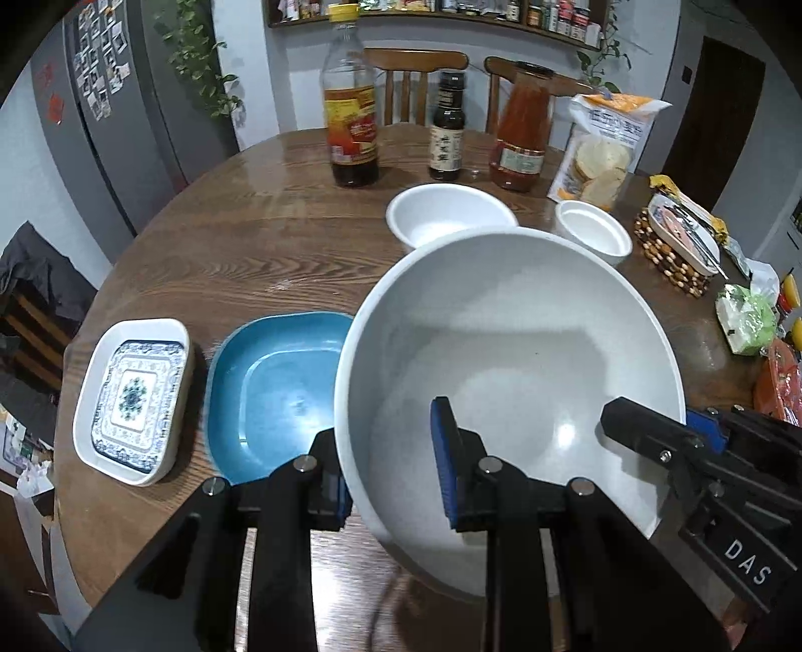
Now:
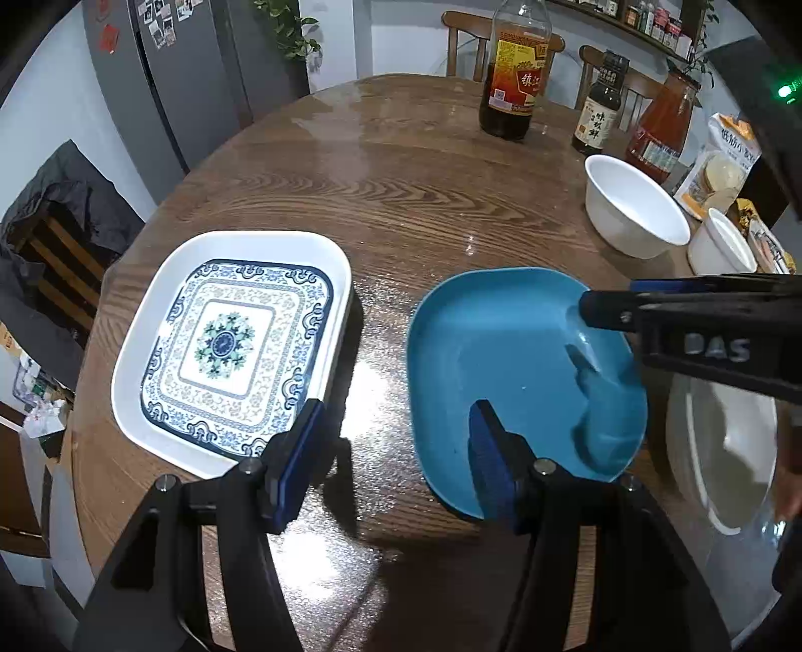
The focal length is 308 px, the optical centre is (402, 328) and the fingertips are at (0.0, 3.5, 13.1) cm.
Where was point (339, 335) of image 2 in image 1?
[184, 387]
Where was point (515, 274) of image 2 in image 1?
[301, 318]
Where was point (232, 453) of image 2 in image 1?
[137, 467]
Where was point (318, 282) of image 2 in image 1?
[180, 352]
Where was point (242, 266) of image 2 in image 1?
[142, 344]
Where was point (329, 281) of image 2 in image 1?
[184, 351]
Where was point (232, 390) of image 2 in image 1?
[136, 428]
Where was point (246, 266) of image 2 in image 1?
[144, 344]
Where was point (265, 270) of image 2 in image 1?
[153, 346]
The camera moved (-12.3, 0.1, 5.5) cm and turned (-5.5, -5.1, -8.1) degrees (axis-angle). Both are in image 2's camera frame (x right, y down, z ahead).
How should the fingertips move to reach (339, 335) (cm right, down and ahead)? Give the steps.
Same point in image 1: (184, 387)
Lens distortion: too large to triangulate
Estimated depth ≈ 14.5 cm
Right of the camera = (x − centre x) × depth ÷ focal length = (339 − 402) × 14.5 ÷ 308 = -3.0 cm
Down from the camera = (y − centre y) × depth ÷ focal length = (335 − 328) × 14.5 ÷ 308 = 0.3 cm
From the fingertips = (right, down, depth) − fingertips = (-3.0, 0.3, 14.5) − (0.0, 3.5, 13.1) = (-3.0, -3.2, 1.4) cm
Between the fingers? no
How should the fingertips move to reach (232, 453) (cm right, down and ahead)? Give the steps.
Same point in image 1: (137, 467)
Lens distortion: too large to triangulate
Estimated depth ≈ 13.2 cm
Right of the camera ≈ -8.8 cm
Down from the camera ≈ 6.5 cm
From the fingertips = (right, down, depth) − fingertips = (-8.8, 6.5, 13.2) − (0.0, 3.5, 13.1) = (-8.8, 3.0, 0.1) cm
Between the fingers? no
